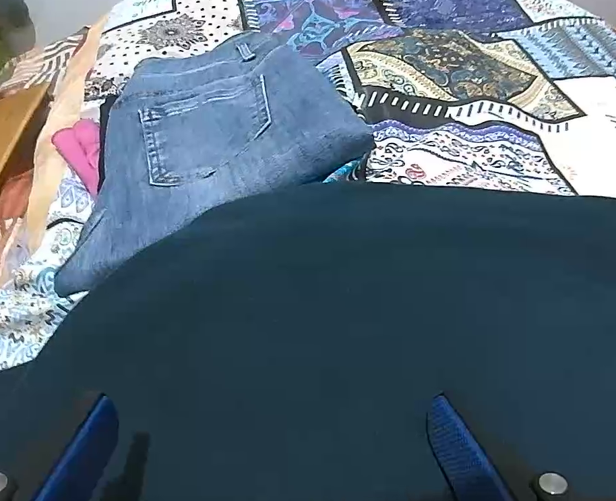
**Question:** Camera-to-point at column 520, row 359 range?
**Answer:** Close to 131mm.

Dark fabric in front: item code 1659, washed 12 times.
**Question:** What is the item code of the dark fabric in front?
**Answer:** The dark fabric's item code is 1659.

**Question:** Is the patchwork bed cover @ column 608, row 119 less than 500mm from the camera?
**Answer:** yep

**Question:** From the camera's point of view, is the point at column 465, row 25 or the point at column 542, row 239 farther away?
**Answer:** The point at column 465, row 25 is further.

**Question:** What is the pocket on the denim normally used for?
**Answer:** It is for carrying small things such as a wallet or phone.

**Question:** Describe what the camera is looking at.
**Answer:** A pair of folded blue jeans lies on a patchwork cover with many different patterns. A large piece of dark blue-green fabric fills the front of the view, and a small bright pink item sits to the left. Two blue gripper fingers show at the bottom edge.

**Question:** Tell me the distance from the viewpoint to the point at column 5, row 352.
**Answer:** The point at column 5, row 352 sits about 250mm away.

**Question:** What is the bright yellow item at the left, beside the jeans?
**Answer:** It's pink, not yellow, and looks like fabric.

